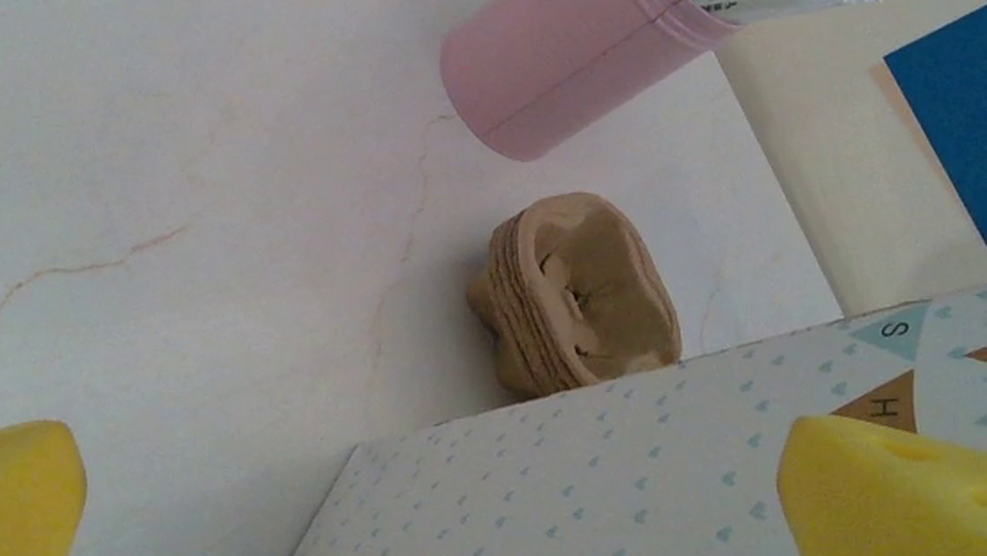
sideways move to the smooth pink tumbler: 3.6 in right
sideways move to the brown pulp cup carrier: 2.4 in right
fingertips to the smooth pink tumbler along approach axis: 12.0 in
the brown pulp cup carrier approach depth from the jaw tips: 7.6 in
